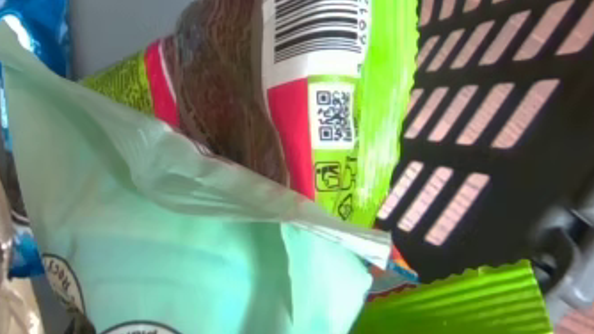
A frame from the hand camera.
Is the spot at [440, 270] nearer to the point the photo was taken from than the spot at [68, 41]? (Y/N) Answer: Y.
Okay, how far behind the spot at [253, 324] does the spot at [548, 247] sit (cm)? Roughly is fine. Answer: ~8 cm.
From where this photo was taken, how far away is the spot at [41, 210] (cm)? Roughly is fine. Answer: ~7 cm.
